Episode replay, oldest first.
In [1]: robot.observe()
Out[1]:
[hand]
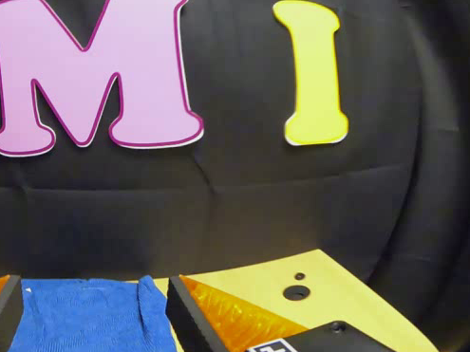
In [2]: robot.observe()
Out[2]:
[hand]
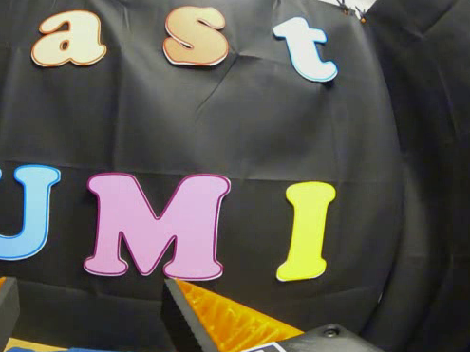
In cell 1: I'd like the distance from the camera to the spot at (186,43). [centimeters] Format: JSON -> {"value_cm": 43.5}
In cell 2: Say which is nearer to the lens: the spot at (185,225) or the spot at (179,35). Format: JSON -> {"value": "spot at (185,225)"}
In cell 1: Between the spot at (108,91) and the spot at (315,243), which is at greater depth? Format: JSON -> {"value": "spot at (315,243)"}
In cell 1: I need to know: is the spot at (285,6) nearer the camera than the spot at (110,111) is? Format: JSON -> {"value": false}
